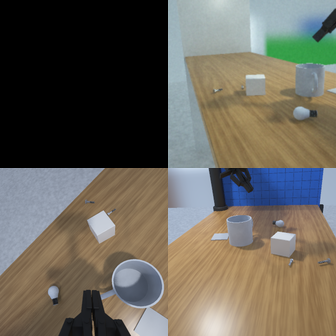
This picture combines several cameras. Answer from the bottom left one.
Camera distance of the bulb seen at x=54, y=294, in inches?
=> 11.5
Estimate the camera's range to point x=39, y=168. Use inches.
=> 87.2
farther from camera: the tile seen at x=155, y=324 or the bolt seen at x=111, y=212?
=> bolt
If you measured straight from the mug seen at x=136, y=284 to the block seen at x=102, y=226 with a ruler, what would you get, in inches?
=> 6.7
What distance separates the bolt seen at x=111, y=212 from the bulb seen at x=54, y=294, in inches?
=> 11.9
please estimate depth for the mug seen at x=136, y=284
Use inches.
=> 10.8
